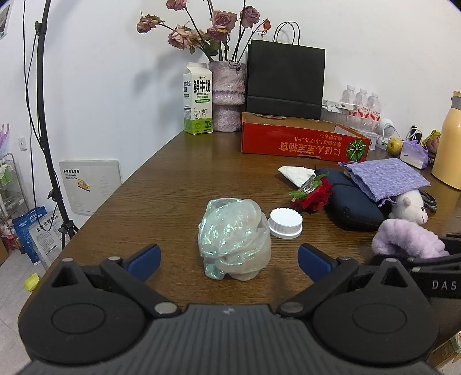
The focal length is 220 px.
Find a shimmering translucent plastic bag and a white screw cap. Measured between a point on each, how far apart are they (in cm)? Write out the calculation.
Shimmering translucent plastic bag: at (234, 233), depth ~ 15.3 cm
White screw cap: at (285, 221), depth ~ 22.4 cm
Gap across the image ~ 5.7 cm
Depth gap = 22.4 - 15.3 = 7.1 cm
Total distance = sqrt(gap across the image**2 + depth gap**2) = sqrt(5.7**2 + 7.1**2) = 9.1 cm
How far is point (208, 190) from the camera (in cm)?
32.2
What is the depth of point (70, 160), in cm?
88.8
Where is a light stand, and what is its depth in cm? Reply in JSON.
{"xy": [68, 227], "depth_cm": 60.7}
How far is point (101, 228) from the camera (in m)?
0.223
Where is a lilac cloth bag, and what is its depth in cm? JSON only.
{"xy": [388, 177], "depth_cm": 26.0}
